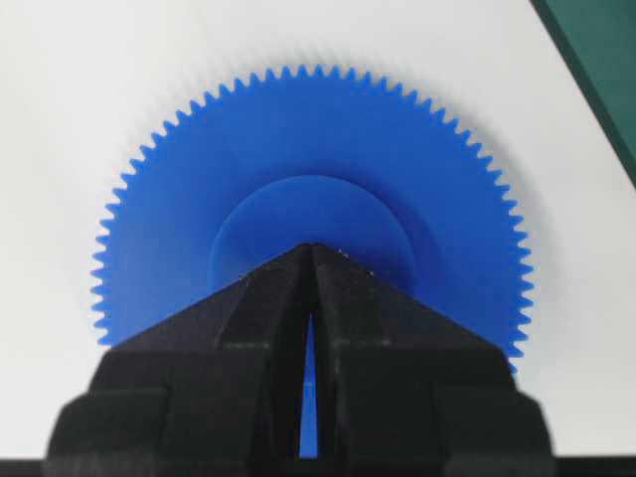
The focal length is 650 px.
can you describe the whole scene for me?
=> a round blue piece with small teeth around its edge and a raised round middle sits on a white surface. dark gripper fingers reach up from the bottom and cover part of it. a strip of dark green shows in the top right corner.
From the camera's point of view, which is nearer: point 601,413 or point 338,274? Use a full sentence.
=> Comparing point 601,413 with point 338,274, the nearer to the camera is point 338,274.
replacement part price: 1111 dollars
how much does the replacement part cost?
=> 1111 dollars
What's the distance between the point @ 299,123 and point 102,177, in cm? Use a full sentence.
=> A straight line from the point @ 299,123 to point 102,177 would be 7.2 centimetres long.
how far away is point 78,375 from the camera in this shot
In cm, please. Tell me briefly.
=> From the lens, point 78,375 is about 20.5 centimetres away.
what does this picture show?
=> it shows a blue toothed disc, like a gear, on a white surface with a black gripper in front of it.
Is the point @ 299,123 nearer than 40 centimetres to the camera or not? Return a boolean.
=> true
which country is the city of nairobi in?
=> nairobi is in kenya.
